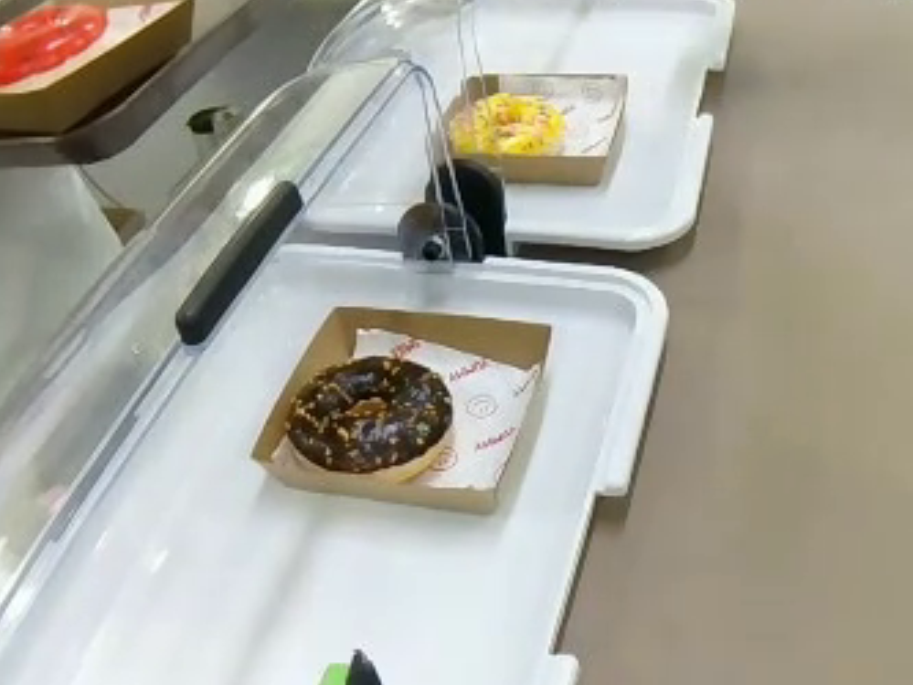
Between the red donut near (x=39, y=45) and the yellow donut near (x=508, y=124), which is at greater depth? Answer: The yellow donut
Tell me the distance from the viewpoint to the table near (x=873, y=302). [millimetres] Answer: 633 mm
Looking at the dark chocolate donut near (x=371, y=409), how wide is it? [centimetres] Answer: 9.3 cm
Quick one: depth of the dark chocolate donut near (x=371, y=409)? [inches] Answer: 21.4 in
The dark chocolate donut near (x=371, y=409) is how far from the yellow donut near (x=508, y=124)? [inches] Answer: 12.4 in
